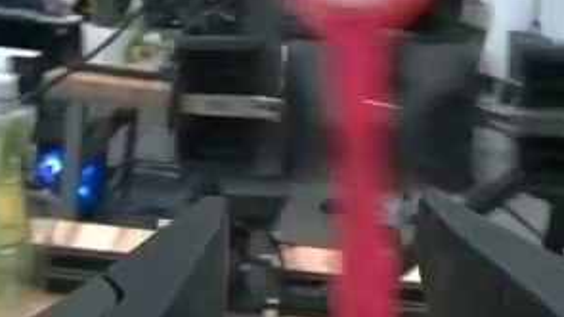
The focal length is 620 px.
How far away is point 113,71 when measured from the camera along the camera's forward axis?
194.1 centimetres

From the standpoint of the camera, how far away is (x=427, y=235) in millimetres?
102

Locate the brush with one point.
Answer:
[362,58]

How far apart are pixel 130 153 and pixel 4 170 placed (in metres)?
2.35

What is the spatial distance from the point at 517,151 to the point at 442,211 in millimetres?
176

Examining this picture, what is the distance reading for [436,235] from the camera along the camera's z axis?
0.10m

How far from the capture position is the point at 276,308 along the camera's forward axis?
632 mm

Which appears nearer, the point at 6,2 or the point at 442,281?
the point at 442,281

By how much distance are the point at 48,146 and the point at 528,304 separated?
2.49m

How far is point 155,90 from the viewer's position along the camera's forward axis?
182.4 centimetres

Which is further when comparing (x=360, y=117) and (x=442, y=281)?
(x=360, y=117)

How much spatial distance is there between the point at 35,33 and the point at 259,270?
11.606 feet

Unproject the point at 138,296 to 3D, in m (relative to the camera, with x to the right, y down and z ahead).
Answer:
(-0.016, 0.015, 0.069)

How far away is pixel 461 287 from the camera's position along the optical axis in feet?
0.29

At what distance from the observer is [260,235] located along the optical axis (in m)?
0.66

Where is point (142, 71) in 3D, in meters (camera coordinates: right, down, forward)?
(-0.443, -0.277, 1.944)

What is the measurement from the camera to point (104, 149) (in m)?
2.54
